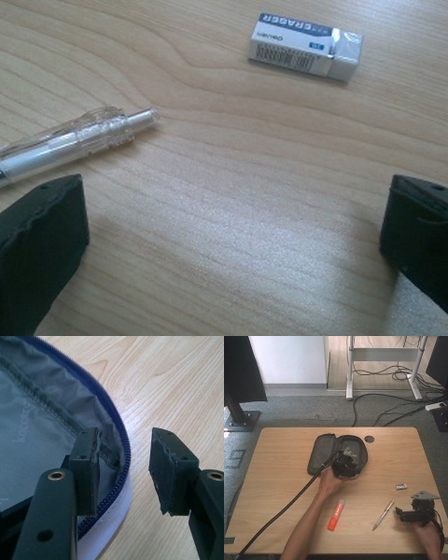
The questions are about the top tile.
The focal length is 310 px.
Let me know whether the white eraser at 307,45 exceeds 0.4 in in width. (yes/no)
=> Yes
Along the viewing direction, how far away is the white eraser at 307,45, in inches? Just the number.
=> 4.7
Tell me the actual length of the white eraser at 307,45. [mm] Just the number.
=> 43
